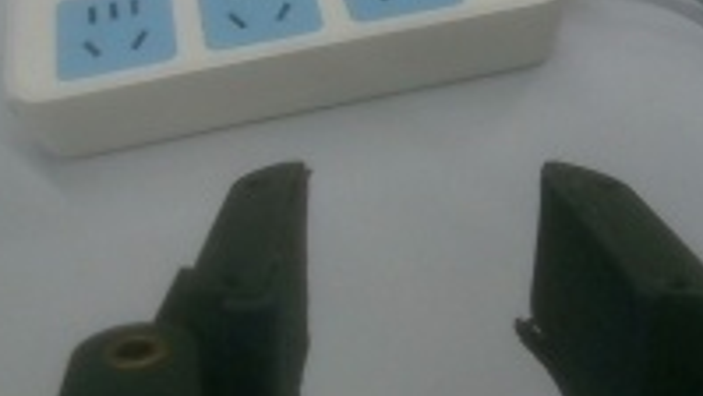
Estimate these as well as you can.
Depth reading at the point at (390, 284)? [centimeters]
21.0
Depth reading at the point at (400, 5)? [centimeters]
22.5
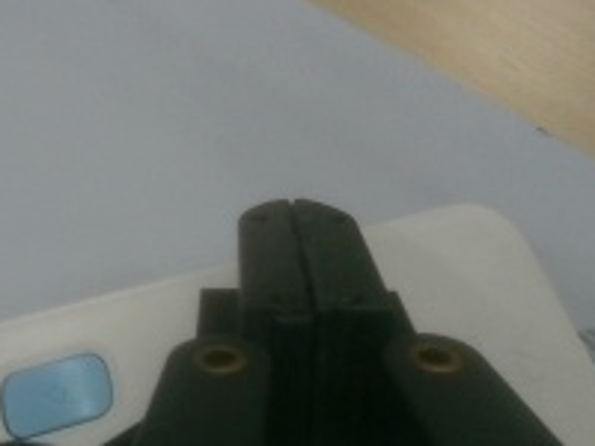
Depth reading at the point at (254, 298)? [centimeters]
8.1
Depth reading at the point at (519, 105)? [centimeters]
21.7
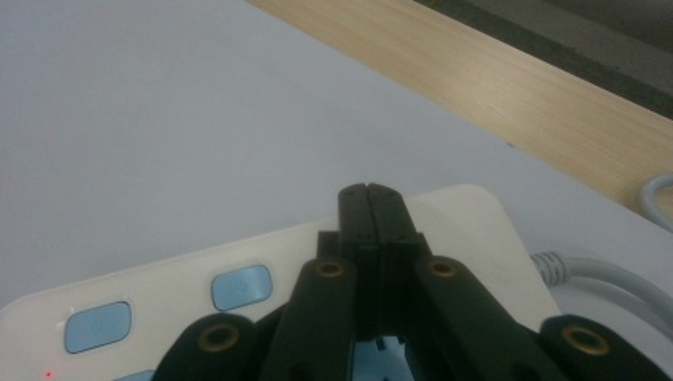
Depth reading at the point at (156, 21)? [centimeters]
21.0
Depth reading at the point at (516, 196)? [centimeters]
16.0
